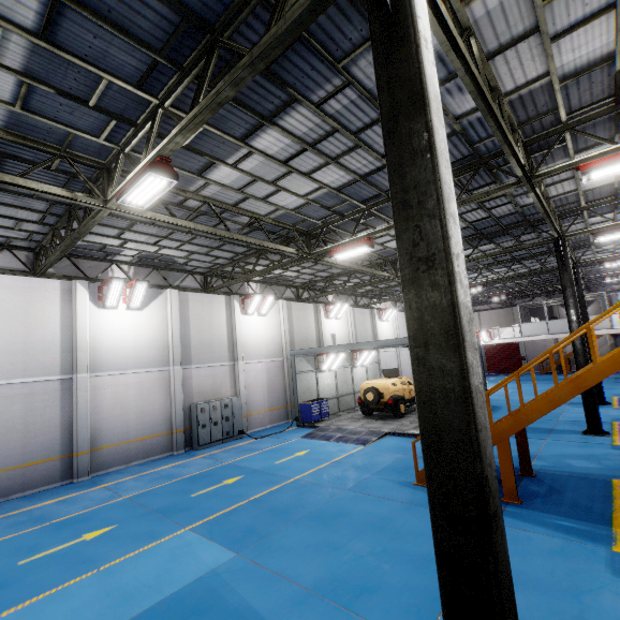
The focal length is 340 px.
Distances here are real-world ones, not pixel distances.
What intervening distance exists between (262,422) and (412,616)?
52.6ft

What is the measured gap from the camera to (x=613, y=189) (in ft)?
43.3

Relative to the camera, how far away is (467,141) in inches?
354

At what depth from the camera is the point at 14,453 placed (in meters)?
11.8

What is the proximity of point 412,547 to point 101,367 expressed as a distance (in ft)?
44.1

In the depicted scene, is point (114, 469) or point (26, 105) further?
point (114, 469)

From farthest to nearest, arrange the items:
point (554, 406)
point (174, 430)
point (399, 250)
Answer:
point (174, 430)
point (554, 406)
point (399, 250)

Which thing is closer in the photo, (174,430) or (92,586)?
(92,586)

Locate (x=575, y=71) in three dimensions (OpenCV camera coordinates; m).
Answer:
(5.30, -4.77, 7.14)

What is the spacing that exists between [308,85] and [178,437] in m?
15.4

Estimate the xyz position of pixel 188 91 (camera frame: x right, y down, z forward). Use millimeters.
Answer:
(-2329, -4153, 6549)

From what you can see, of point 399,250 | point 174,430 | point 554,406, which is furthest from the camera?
point 174,430

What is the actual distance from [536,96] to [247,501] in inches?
490

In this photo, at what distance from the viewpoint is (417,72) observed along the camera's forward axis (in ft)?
9.79

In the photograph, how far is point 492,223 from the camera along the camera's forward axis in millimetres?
15641

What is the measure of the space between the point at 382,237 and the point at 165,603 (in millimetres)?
14511

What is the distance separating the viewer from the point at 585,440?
13.2 m

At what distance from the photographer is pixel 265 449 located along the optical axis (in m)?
15.5

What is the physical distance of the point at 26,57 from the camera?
18.0 feet

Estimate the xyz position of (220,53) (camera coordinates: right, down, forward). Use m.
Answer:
(-1.52, -4.33, 5.83)

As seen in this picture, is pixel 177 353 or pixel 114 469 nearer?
pixel 114 469

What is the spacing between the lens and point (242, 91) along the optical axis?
6.70 meters

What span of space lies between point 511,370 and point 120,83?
47406 millimetres
